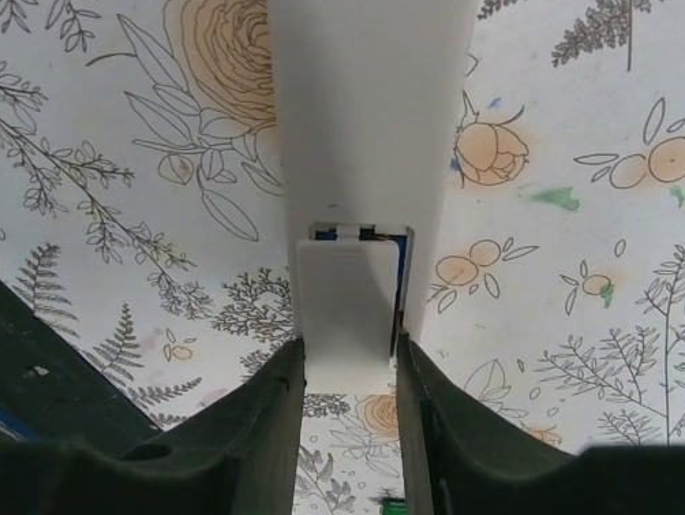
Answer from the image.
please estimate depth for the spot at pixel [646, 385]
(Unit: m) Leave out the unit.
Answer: 0.188
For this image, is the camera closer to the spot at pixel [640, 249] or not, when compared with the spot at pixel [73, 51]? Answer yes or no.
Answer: no
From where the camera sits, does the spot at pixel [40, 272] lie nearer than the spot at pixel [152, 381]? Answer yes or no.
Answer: yes
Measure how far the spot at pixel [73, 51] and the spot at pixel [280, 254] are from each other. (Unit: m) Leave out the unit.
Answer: 0.071
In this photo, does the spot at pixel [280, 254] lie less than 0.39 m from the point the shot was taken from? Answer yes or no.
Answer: yes
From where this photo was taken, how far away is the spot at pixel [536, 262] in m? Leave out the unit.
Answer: 0.152
